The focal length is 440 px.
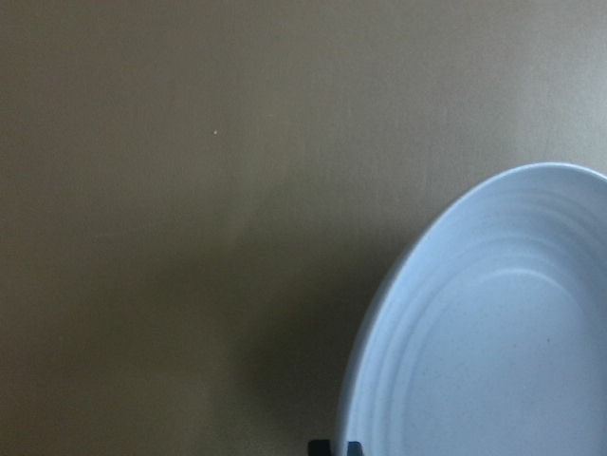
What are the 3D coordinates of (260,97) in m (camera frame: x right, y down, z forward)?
(-0.019, -0.058, 0.192)

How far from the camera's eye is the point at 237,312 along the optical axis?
7.46 inches

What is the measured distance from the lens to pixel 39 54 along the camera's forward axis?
0.534 ft

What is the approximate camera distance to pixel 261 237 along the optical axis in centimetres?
19.3

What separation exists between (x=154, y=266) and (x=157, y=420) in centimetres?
6.3

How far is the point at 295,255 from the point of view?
0.649ft

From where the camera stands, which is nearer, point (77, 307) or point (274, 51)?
point (77, 307)

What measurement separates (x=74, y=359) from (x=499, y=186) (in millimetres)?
180

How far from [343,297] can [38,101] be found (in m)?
0.148

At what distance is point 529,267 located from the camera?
200 mm

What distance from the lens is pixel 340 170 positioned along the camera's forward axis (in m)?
0.205

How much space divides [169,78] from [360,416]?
0.153 metres

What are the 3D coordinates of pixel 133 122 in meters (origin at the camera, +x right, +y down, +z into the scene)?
(-0.067, -0.043, 0.174)

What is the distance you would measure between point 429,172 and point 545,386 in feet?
0.371

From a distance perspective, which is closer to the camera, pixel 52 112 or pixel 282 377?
pixel 52 112

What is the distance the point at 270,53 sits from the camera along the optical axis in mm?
193

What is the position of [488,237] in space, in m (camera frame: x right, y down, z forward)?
(0.078, 0.003, 0.187)

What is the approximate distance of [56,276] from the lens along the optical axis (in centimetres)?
16.6

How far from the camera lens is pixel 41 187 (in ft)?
0.538

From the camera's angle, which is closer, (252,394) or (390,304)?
(390,304)

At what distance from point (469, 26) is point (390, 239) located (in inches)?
4.70
